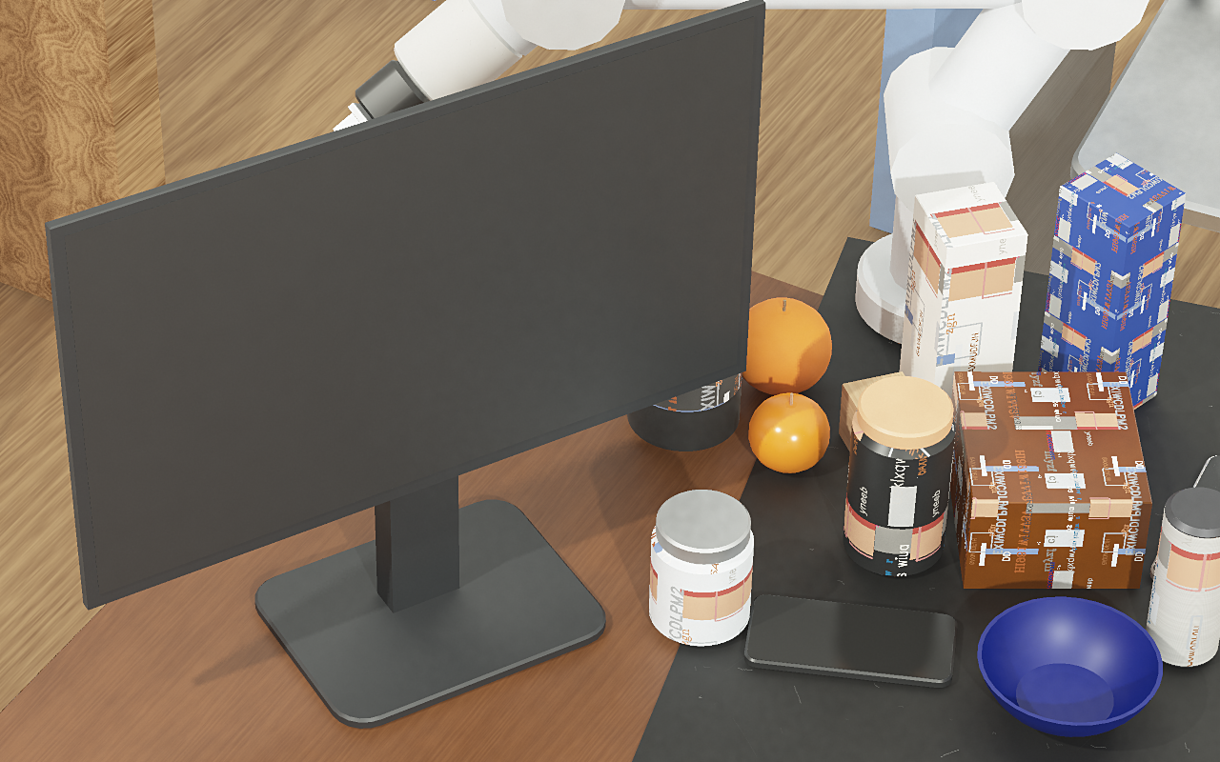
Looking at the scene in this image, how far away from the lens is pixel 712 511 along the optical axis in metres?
2.618

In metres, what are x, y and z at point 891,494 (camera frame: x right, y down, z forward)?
(0.204, 0.083, 2.652)

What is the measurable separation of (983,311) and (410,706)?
536mm

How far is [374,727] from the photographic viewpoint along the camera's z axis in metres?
2.579

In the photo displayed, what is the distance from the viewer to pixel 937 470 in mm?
2646

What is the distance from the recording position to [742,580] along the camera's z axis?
8.592 ft

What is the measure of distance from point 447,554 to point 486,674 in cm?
9.8

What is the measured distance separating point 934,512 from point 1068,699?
0.172 metres

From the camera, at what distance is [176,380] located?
2.402 meters

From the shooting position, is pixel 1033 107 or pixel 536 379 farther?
pixel 1033 107

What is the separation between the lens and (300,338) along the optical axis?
8.001 ft

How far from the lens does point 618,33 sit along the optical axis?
4912 millimetres

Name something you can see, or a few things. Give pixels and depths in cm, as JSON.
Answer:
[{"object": "box", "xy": [1112, 274], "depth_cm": 275.3}, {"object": "bowl", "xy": [1069, 665], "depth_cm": 263.4}]

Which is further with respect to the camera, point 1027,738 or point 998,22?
point 998,22

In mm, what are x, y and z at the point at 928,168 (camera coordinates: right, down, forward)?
(245, -164, 2810)

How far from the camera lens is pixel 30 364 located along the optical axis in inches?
171.34

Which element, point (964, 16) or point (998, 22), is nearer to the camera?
point (998, 22)

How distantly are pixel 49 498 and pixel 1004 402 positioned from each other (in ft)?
5.626
